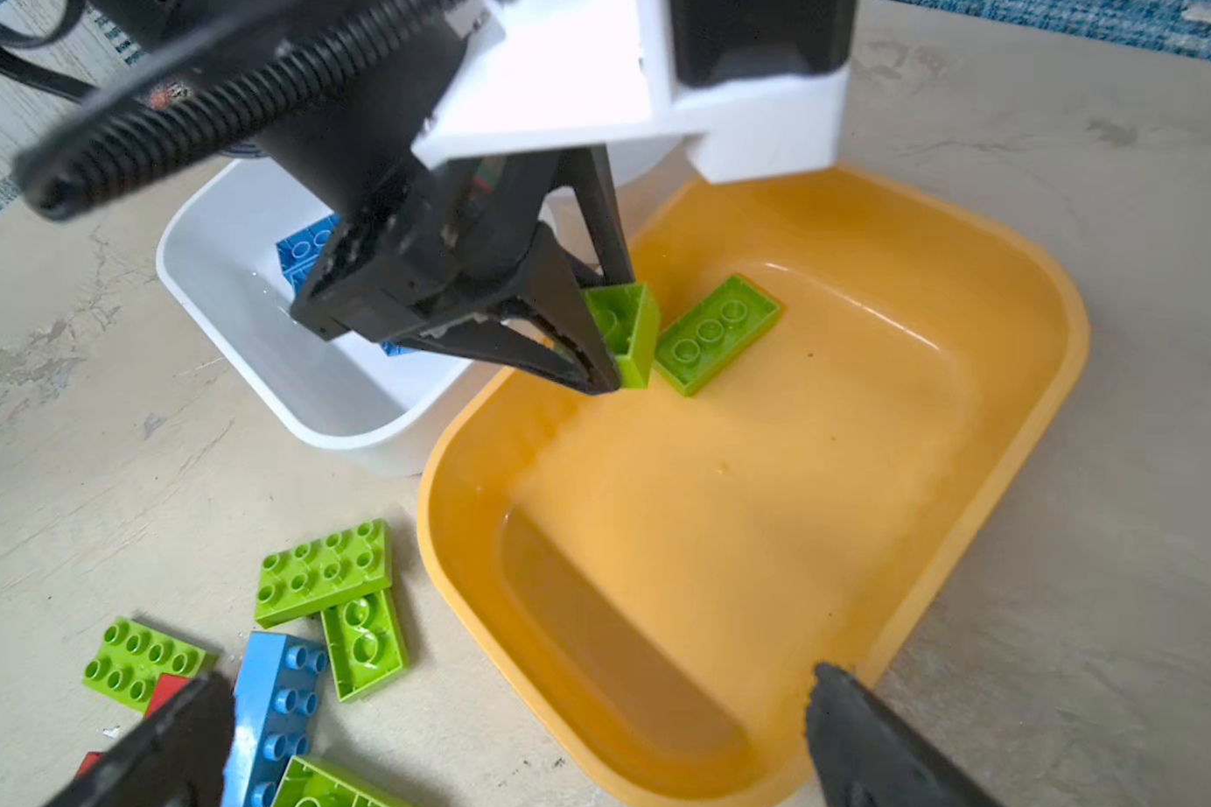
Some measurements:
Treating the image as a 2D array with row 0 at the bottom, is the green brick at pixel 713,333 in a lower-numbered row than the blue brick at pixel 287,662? No
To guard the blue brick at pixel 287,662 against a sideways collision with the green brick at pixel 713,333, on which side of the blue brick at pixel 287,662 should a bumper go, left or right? Right
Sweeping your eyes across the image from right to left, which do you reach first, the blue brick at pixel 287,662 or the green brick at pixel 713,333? The green brick
